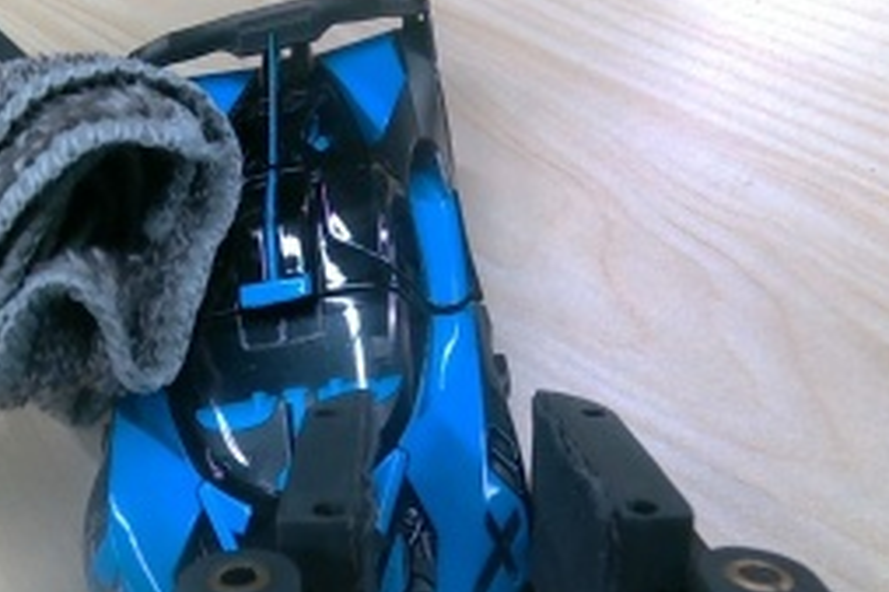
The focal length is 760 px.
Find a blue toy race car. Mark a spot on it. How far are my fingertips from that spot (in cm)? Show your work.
Where the fingertips would meet: pixel (447, 457), depth ≈ 11.2 cm
Blue toy race car: pixel (344, 313), depth ≈ 10.2 cm
Ahead = object depth - fingertip depth = 10.2 - 11.2 = -1.0 cm
Right of the fingertips ≈ -1.5 cm
Down from the fingertips ≈ -2.0 cm
Distance = sqrt(ahead^2 + right^2 + down^2) = sqrt((-1.0)^2 + (-1.5)^2 + (-2.0)^2) = 2.7 cm
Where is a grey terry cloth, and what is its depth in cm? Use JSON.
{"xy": [8, 313], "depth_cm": 11.0}
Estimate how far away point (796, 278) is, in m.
0.142
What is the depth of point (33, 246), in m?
0.112
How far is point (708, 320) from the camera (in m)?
0.141
